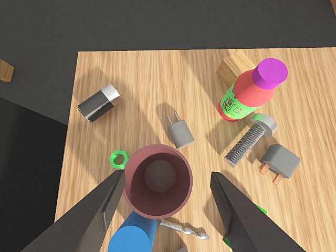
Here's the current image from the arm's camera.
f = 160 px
**Can you tell how far the battery at pixel 100,103 is from the camera?
Options: 0.472m | 0.119m | 0.060m | 0.237m**
0.237m

**Need depth of the bolt at pixel 251,137 from the camera.
Options: 0.451m | 0.227m**
0.227m

**Estimate how far from the lens pixel 153,27 is.
Options: 2.506m | 0.683m | 1.309m | 4.798m**
1.309m

**Guess how far the cup at pixel 157,182 is from the lens.
Options: 0.126m | 0.436m | 0.234m**
0.234m

**If I'm looking through this camera, how far away is the bottle at pixel 253,90?
Options: 0.083m | 0.383m | 0.179m | 0.039m**
0.179m

